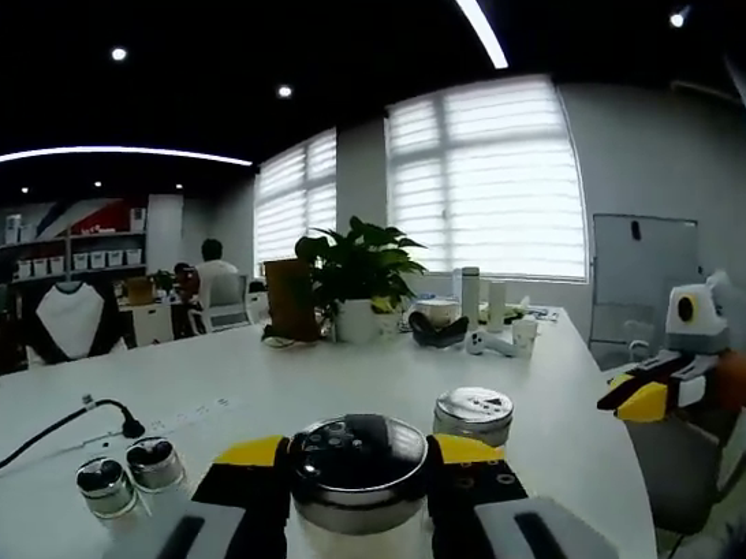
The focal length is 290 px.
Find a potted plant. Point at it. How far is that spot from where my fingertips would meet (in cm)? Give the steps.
Where the fingertips would meet: at (355, 420), depth: about 12.4 cm
Potted plant: at (358, 267), depth: about 79.0 cm
Ahead = object depth - fingertip depth = 79.0 - 12.4 = 66.6 cm
Right of the fingertips: about -0.4 cm
Down from the fingertips: about -17.0 cm
Distance = sqrt(ahead^2 + right^2 + down^2) = sqrt(66.6^2 + (-0.4)^2 + (-17.0)^2) = 68.7 cm
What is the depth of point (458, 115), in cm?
196.0
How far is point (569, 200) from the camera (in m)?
1.574
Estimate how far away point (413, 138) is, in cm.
227.8
